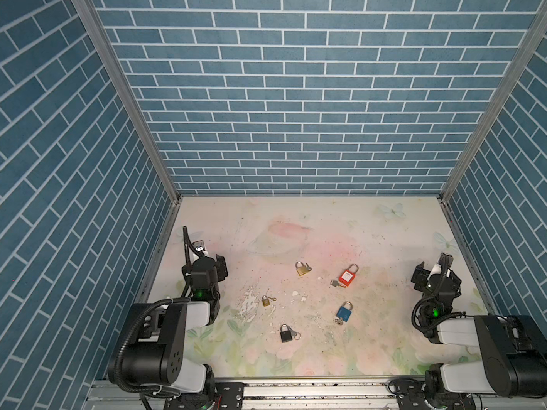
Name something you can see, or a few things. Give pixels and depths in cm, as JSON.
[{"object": "black padlock with key", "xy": [287, 334], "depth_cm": 85.5}]
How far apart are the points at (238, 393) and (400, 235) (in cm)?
77.8
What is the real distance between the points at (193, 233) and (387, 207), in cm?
80.4
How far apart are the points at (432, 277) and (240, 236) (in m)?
0.690
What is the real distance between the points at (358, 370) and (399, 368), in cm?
11.8
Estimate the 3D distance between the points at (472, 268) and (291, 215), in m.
0.723
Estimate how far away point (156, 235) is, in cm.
113.3
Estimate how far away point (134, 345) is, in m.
0.457
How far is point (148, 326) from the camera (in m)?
0.510
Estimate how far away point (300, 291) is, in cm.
95.6
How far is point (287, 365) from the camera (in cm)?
80.7
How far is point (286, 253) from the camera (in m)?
1.050
